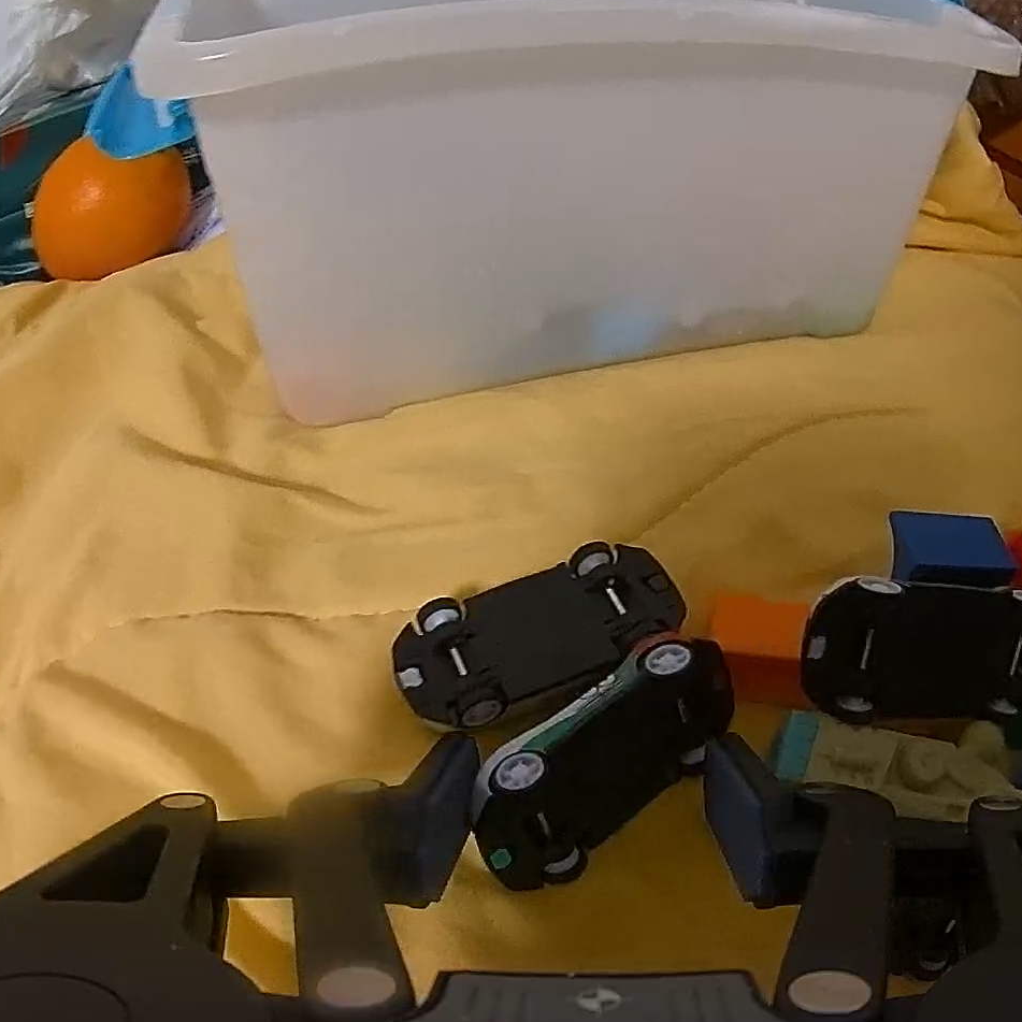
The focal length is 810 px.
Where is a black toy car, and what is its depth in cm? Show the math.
Location: (608, 764)
Endpoints: (485, 862), (716, 647)
Span in pixels = sqrt((716 - 485)^2 + (862 - 647)^2) = 316 px
Physical span ≈ 5.8 cm
Depth = focal length * physical span / span in pixels = 810 * 5.8 / 316 = 14.9 cm
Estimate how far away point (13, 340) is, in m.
0.252
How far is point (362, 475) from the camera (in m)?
0.232
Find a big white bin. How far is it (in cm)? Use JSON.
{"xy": [571, 173], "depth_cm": 20.7}
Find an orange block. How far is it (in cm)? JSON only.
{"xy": [759, 635], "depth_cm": 17.7}
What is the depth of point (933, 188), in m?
0.329
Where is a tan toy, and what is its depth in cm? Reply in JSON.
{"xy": [904, 764], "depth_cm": 15.3}
